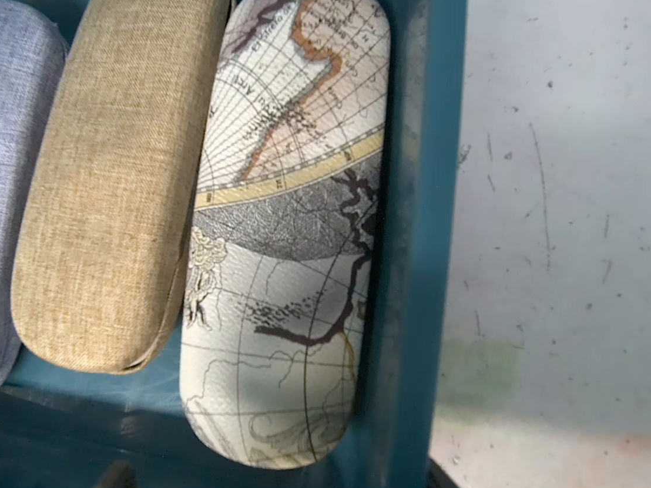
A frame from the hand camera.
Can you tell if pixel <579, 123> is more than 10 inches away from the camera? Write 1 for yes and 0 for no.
0

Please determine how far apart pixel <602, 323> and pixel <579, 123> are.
2.6 inches

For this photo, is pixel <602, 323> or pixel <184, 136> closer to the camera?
pixel <184, 136>

